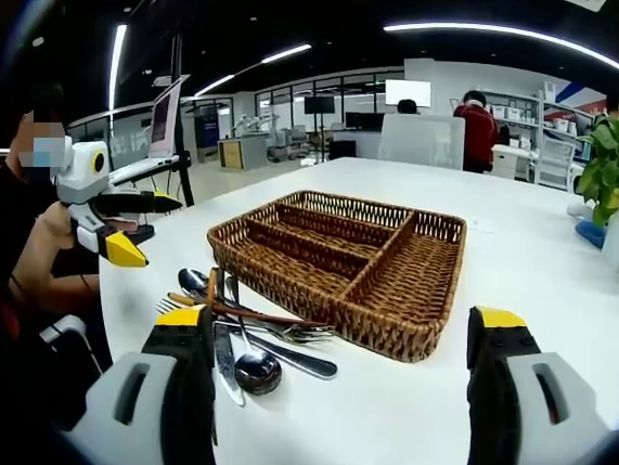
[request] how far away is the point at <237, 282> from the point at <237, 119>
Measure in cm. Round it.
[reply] They're about 636 centimeters apart.
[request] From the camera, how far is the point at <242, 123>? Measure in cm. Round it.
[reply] Roughly 520 centimeters.
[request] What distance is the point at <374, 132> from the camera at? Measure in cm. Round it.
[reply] Looks like 369 centimeters.
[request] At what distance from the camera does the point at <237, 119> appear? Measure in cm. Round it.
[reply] 552 centimeters, roughly.
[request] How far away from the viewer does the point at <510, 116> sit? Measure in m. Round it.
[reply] Close to 2.80 meters.
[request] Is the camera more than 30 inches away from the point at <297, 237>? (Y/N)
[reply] N
